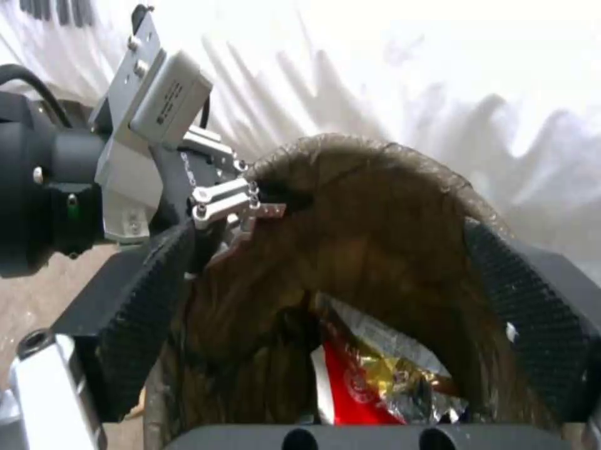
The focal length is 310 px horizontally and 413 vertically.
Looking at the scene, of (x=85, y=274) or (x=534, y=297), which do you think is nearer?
(x=534, y=297)

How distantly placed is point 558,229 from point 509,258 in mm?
225

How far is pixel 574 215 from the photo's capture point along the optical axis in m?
0.249

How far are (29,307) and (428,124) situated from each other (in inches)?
35.88

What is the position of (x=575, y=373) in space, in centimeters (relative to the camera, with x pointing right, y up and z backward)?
(6.5, -2.7, -7.2)

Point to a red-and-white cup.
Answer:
(350, 394)

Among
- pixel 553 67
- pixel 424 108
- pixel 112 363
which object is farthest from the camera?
pixel 424 108

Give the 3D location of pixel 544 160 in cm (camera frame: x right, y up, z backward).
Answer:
(20.0, 3.9, -25.0)

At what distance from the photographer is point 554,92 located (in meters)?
0.242

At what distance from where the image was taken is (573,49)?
0.777 ft

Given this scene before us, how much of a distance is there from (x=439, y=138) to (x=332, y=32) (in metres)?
0.145

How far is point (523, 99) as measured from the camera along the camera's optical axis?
0.830 feet

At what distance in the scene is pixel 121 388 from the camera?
77mm

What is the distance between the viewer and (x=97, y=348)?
70 mm

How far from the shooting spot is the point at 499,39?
26.0 centimetres

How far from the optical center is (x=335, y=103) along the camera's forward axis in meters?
0.362

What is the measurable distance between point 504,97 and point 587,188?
82mm

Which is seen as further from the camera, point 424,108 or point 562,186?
point 424,108
